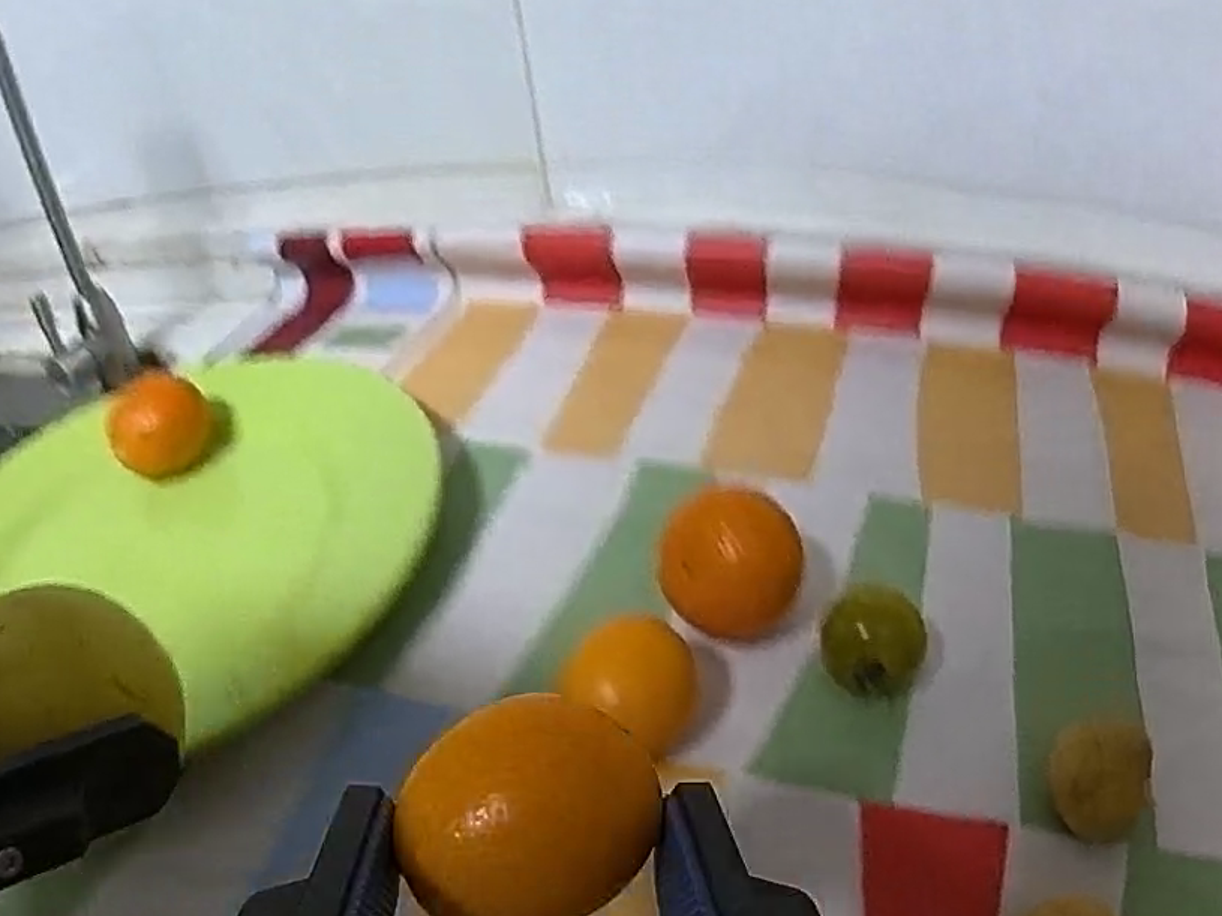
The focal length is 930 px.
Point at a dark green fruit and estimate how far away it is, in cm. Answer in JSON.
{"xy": [873, 639], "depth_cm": 21.6}
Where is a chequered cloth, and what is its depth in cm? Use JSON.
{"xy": [1186, 610], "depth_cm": 22.6}
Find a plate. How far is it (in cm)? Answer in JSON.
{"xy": [273, 562], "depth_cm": 29.8}
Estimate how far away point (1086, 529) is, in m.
0.258
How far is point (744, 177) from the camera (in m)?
0.362
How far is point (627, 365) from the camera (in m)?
0.366
